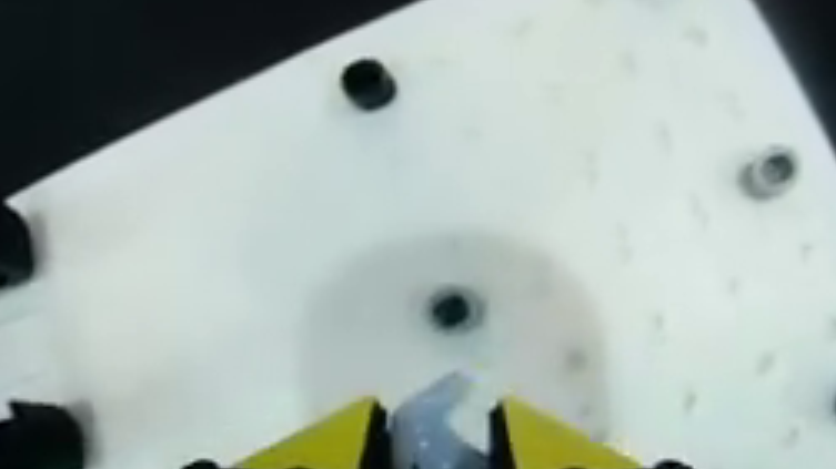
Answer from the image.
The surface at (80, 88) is 0.0 centimetres above the table.
